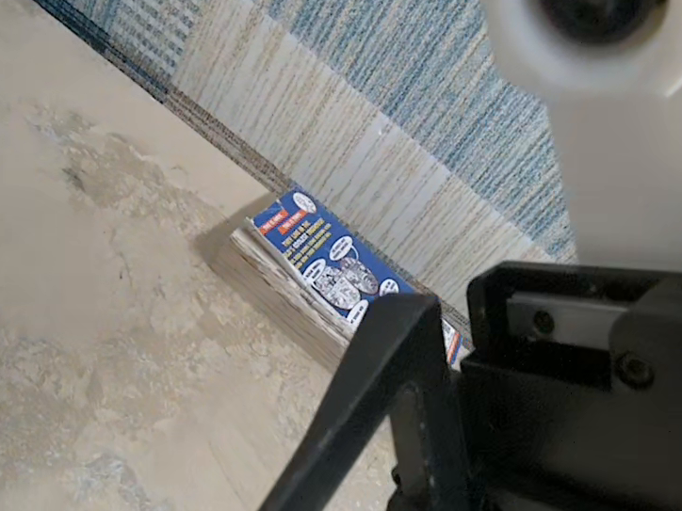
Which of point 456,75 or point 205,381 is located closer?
point 205,381

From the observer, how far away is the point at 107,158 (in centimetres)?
50.0

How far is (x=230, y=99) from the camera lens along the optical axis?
2.070ft

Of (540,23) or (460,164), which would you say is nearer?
(540,23)

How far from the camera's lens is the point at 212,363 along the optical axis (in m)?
0.42

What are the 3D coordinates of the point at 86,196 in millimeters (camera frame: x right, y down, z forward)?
(-175, -35, 463)

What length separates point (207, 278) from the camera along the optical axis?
47.3cm

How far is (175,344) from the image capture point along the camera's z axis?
418 mm

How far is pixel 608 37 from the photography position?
0.320 ft

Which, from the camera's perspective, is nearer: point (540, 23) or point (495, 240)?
point (540, 23)

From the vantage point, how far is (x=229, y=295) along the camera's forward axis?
0.47 meters

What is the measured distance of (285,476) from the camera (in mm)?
121

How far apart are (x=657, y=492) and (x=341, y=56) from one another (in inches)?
19.84

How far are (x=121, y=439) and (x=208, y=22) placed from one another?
38.1 centimetres

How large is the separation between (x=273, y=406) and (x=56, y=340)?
0.14 metres

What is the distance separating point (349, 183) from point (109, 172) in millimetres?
226

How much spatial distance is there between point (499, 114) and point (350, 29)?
14.3cm

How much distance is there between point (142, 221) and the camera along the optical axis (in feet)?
1.57

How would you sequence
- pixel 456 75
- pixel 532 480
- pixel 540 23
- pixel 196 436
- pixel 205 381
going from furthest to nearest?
1. pixel 456 75
2. pixel 205 381
3. pixel 196 436
4. pixel 532 480
5. pixel 540 23

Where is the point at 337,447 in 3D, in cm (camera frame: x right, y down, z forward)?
(-0.1, 3.6, 12.4)

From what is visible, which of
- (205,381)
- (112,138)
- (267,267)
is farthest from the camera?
(112,138)

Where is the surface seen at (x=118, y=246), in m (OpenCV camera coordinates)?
(-0.149, -0.003, 0.447)

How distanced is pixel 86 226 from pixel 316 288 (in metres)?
0.16
